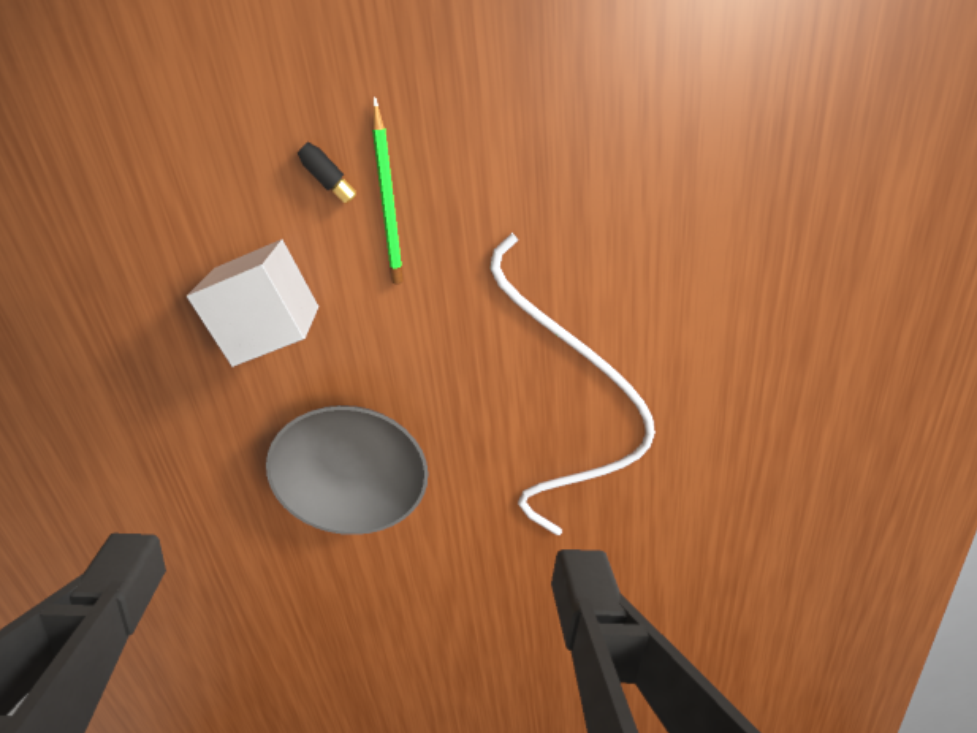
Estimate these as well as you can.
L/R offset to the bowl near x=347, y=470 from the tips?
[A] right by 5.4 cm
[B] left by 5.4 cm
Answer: B
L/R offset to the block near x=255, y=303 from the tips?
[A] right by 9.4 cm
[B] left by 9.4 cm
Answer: B
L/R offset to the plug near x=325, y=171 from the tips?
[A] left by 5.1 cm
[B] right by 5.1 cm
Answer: A
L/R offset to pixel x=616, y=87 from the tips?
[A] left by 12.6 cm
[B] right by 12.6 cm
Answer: B
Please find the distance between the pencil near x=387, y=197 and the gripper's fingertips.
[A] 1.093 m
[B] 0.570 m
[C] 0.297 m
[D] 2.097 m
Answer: C
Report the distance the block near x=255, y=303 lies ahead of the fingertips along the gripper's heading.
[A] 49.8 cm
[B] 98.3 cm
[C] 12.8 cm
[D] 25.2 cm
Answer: D
